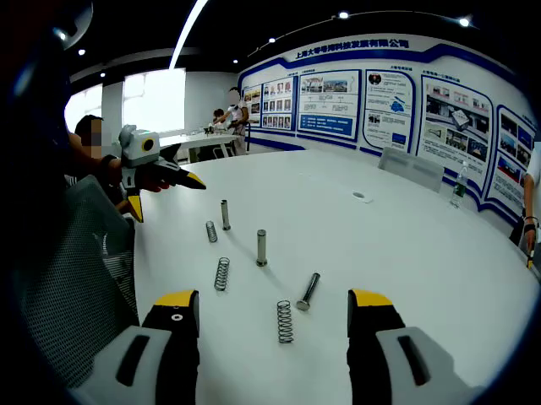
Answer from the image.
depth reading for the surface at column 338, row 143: 231.2cm.
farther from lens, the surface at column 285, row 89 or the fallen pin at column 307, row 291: The surface at column 285, row 89.
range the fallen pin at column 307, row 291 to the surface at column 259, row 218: 20.4cm.
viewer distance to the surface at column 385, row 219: 38.9cm.
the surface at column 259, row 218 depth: 37.7cm.
